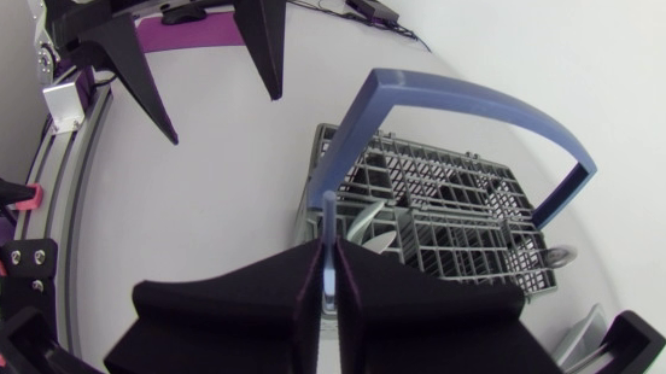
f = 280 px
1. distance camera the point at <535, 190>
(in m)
approx. 0.477 meters
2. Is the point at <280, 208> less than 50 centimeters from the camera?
yes
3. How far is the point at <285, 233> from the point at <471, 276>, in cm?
approx. 18.6 centimeters
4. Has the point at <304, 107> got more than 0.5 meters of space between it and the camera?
no
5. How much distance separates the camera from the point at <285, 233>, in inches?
approx. 11.0 inches
